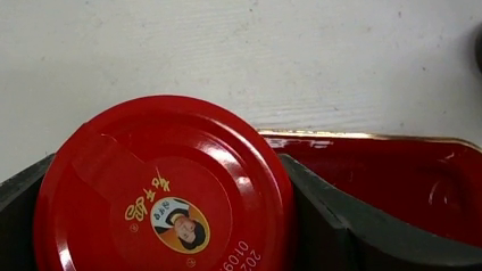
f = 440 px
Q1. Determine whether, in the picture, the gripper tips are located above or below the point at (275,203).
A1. Above.

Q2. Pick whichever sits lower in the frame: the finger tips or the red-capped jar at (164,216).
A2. The red-capped jar at (164,216).

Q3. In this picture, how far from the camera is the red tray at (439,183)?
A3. 26.3 cm.

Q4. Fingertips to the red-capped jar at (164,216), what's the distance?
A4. 4.4 cm.

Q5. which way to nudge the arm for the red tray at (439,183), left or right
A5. Right.

